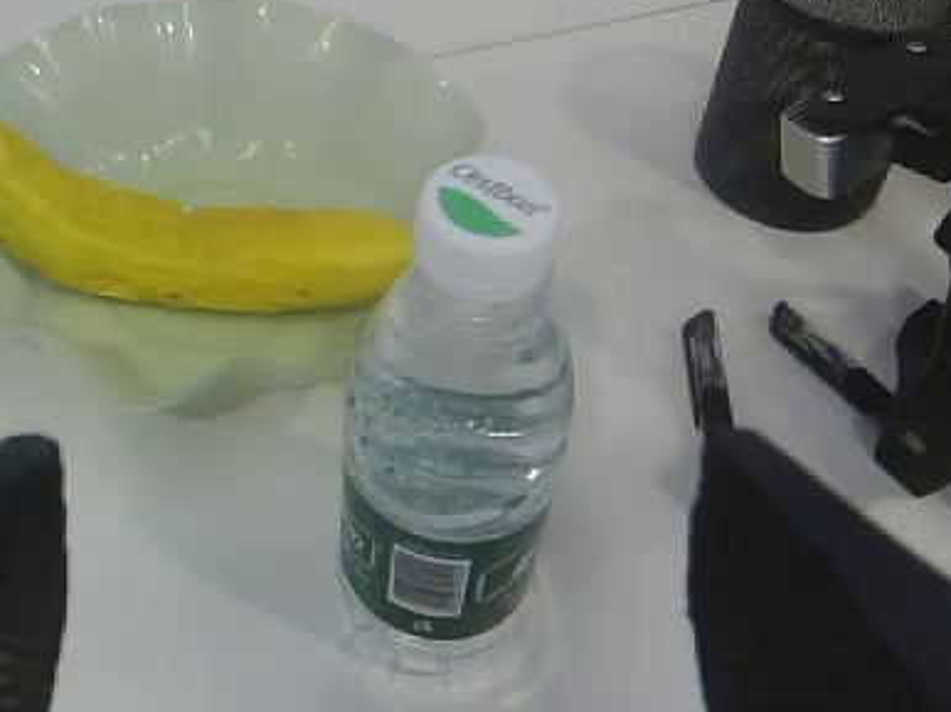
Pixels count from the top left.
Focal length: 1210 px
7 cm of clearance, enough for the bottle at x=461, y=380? yes
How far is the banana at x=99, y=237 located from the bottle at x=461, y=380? 20.8 cm
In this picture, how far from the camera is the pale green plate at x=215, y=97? 53.5 cm
